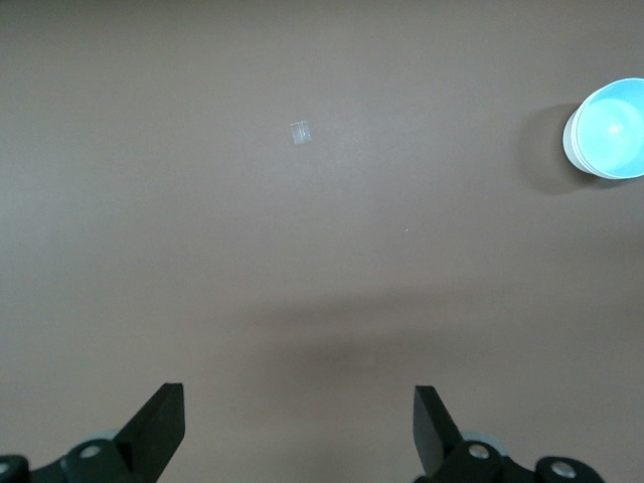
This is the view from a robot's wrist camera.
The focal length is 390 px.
<question>Straight-line distance, the point at 227,284 to the blue bowl at 613,129?</question>
<answer>Close to 57.1 centimetres.</answer>
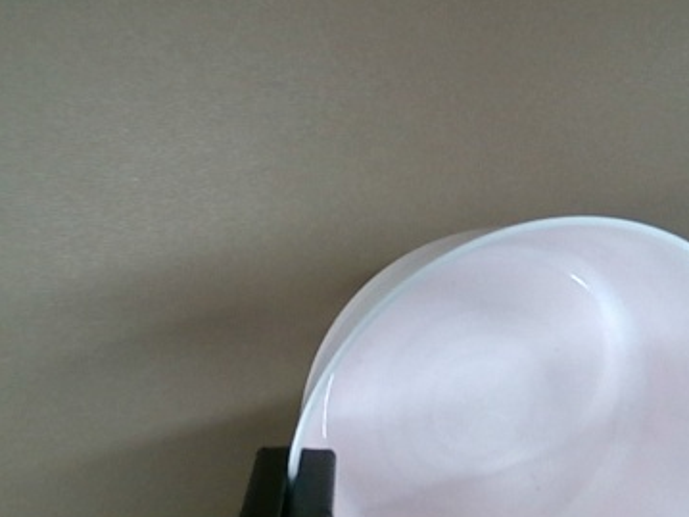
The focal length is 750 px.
<question>Straight-line distance, the pink bowl at 565,437 to the point at 434,337?</question>
<answer>Close to 4.8 centimetres.</answer>
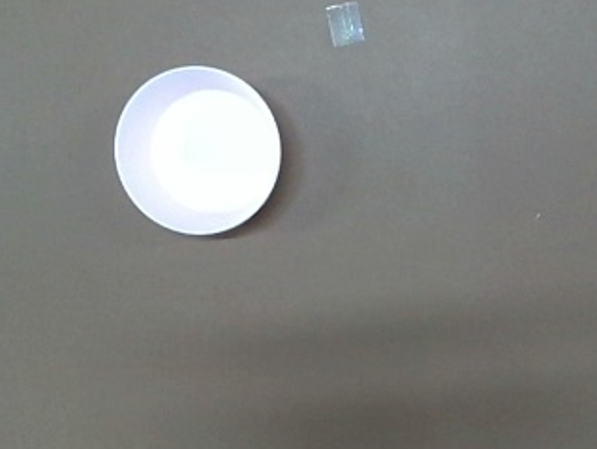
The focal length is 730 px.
<question>Straight-line distance, the pink bowl at 198,151 to the point at 61,374?</question>
<answer>Close to 21.4 centimetres.</answer>
